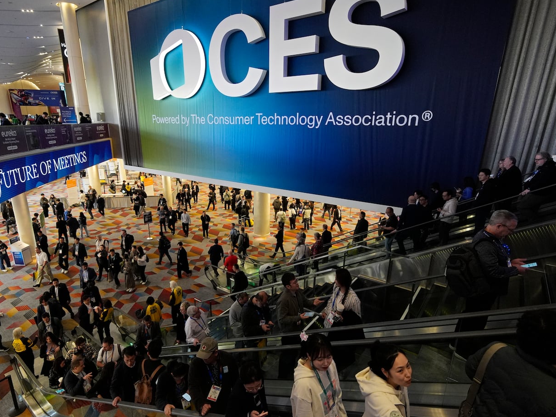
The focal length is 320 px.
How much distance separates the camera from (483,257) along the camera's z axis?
2833 mm

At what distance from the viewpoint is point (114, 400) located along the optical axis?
2938 millimetres

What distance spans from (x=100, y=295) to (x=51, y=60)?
3575 centimetres

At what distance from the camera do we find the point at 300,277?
6.03 m

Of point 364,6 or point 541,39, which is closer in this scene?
point 541,39

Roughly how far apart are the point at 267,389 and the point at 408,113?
23.6 feet

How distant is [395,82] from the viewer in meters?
8.03

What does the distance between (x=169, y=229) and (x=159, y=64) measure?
23.1 feet

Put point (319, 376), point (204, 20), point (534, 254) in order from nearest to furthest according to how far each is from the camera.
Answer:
point (319, 376)
point (534, 254)
point (204, 20)

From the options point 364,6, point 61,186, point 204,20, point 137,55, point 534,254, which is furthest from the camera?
point 61,186

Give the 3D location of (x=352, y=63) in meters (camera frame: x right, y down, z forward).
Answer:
(1.88, -3.72, 8.39)

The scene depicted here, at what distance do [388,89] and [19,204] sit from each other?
12381 mm

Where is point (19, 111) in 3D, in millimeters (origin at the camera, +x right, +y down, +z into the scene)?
(-36121, -13450, 41642)

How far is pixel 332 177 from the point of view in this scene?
31.1ft

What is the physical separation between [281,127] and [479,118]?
16.6 ft

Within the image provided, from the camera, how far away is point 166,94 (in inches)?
484

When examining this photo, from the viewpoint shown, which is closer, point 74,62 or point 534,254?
point 534,254

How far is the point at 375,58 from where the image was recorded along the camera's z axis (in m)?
8.13

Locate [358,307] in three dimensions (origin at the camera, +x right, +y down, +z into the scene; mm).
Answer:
(827, 1048, 3419)

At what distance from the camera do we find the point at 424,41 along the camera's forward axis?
25.0 ft

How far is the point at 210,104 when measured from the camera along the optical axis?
11.3 metres

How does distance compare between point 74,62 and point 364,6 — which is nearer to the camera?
point 364,6

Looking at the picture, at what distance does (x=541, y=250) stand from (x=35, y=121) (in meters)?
16.2
